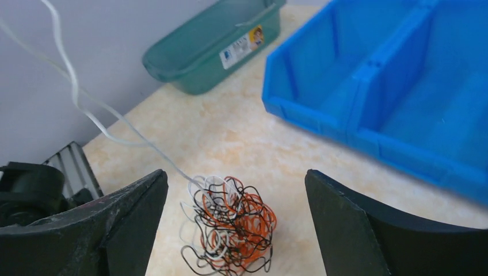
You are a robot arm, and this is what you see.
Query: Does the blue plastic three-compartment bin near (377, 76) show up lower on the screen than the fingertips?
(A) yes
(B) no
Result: (B)
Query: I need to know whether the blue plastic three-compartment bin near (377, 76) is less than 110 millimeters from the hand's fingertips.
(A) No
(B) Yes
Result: (A)
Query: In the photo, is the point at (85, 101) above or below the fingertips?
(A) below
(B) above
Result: (B)
